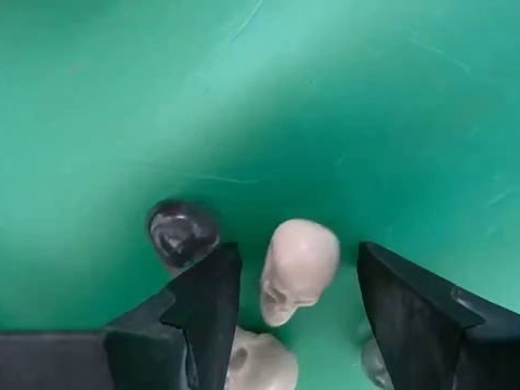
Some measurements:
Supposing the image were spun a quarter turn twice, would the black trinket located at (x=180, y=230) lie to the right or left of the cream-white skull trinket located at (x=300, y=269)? right
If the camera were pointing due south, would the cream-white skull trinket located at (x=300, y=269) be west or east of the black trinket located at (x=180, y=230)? west
